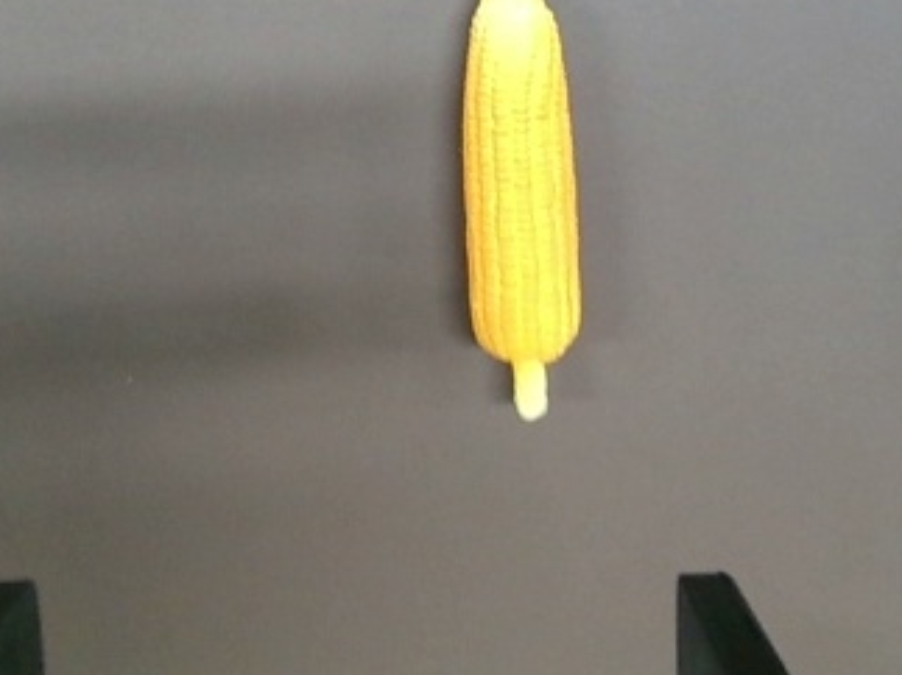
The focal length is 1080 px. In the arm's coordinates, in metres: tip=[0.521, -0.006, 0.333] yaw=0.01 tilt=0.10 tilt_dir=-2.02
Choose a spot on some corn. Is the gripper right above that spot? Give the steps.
Corn: pixel (520, 179)
Where the gripper would land: (436, 174)
Gap right in the image: about 0.036 m
Gap up in the image: about 0.005 m
Image right, in the arm's axes = (cos(yaw), sin(yaw)) = (cos(0.01), sin(0.01)) = (1.000, 0.010)
Image up, in the arm's axes = (-sin(yaw), cos(yaw)) = (-0.010, 1.000)
Move = gap right * image right + gap up * image up = 0.036 * (1.000, 0.010) + 0.005 * (-0.010, 1.000) = (0.036, 0.005) m
Goal = tip + move = (0.521, -0.006) + (0.036, 0.005) = (0.557, -0.001) m
Length of the move = sqrt(0.036^2 + 0.005^2) = 0.036 m
Lined up (within 0.02 m)? 0.036 >= 0.02, so no
